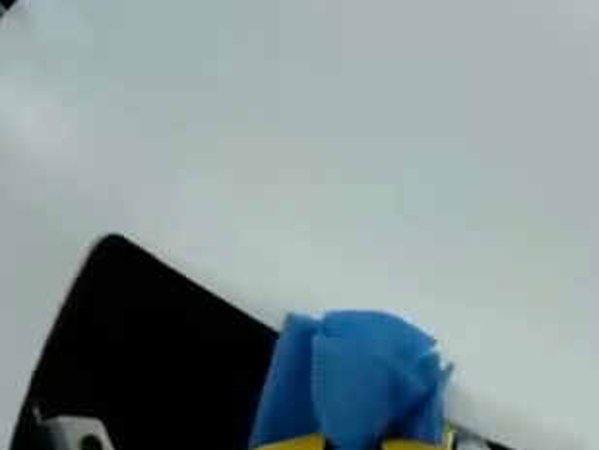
### In this image, which is closer: the white table at 466,72 or the blue cloth at 359,363? Reply in plain English.
Should be the blue cloth.

### In terms of distance from the camera, does the spot at 512,301 exceed the spot at 167,222? True or false?
false

### Compute the norm of the vector from the blue cloth at 359,363 to the white table at 466,72. No need to be exact. Reply in plain English.
roughly 143 mm

### How much deeper does the spot at 408,0 sit in the image than the spot at 382,218? No need to be exact. Reply in plain English.
Just about 45 mm.

### I want to know how far the spot at 394,247 is from the camera. No need to be exact. Reply in plain English.
150 mm.

### Report the point-to-point distance between the spot at 512,301 and the spot at 394,247. No need to be exact. Reply in plain English.
It's about 49 mm.

### Let me know the depth of the spot at 99,435. No need to be exact. Reply in plain English.
Somewhere near 150 mm.

### The spot at 179,245: more than 390 mm from the lens or not? True or false?
false

